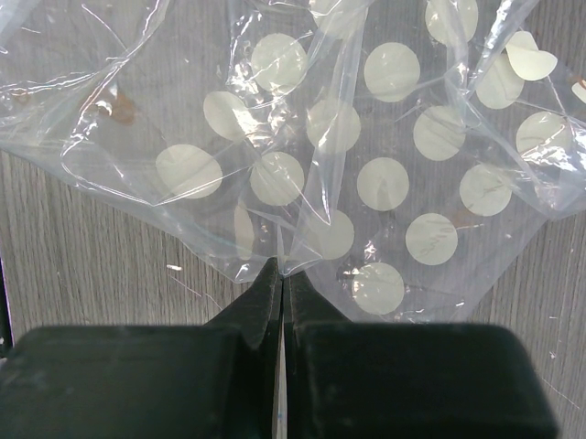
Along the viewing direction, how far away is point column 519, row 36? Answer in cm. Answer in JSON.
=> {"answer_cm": 18.7}
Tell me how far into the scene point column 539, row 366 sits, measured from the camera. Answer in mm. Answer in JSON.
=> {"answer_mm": 226}
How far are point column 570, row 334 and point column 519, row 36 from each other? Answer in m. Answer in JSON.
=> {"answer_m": 0.181}
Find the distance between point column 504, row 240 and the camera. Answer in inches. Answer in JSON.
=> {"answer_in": 8.2}
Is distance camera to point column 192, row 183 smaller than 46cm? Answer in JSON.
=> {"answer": true}
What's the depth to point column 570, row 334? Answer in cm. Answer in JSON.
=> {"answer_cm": 22.3}
